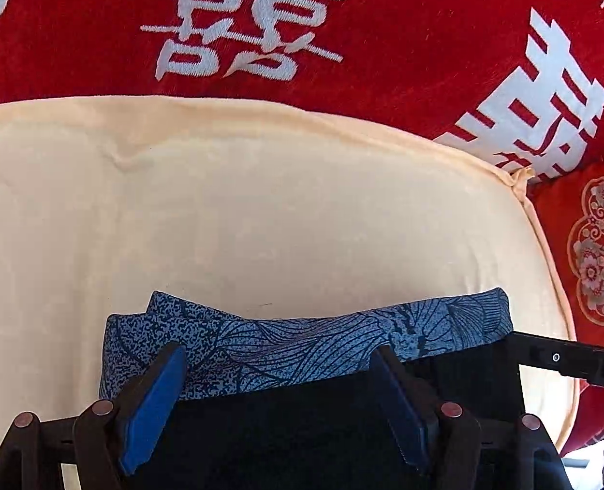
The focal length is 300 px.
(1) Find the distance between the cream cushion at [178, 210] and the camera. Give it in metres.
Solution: 0.209 m
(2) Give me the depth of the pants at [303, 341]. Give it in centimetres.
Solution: 12.5 cm
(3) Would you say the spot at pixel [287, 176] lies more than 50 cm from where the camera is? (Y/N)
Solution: N
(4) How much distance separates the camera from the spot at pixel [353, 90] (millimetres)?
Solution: 245 mm
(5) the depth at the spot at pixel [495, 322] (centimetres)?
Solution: 16.8 cm
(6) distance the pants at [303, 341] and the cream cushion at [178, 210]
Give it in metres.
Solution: 0.142 m
